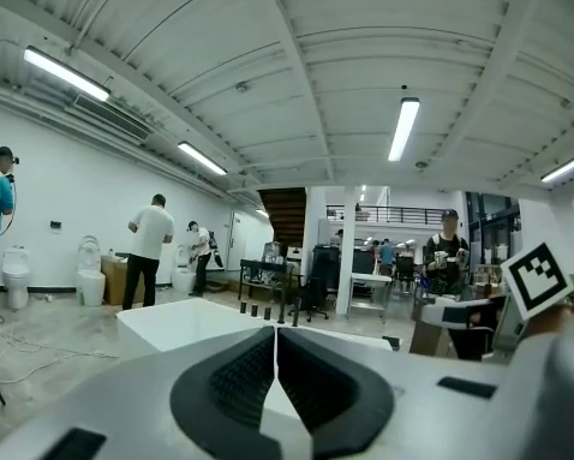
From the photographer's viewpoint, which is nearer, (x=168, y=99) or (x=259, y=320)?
(x=259, y=320)

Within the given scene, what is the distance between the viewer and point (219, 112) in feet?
7.444

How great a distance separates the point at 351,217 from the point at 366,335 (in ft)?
7.226

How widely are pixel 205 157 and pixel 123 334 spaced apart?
295.3 centimetres

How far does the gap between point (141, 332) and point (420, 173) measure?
15.676 feet

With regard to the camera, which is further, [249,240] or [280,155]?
[249,240]

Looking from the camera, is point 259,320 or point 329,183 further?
point 329,183

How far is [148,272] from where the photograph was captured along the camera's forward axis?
1.909 meters

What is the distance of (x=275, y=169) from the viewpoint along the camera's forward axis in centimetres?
409.8

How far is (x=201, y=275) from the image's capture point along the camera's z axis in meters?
3.621

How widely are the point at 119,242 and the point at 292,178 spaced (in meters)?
3.885

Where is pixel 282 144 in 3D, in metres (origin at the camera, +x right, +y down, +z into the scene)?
(-0.061, -1.527, 3.094)

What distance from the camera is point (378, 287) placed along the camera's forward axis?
3335 mm

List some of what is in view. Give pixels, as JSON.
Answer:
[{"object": "tub", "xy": [190, 322]}]

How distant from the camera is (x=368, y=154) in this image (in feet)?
10.180

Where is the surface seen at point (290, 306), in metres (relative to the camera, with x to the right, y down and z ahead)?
(0.074, 1.567, 3.516)

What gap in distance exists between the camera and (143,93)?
1497 mm

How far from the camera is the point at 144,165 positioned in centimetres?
299.3
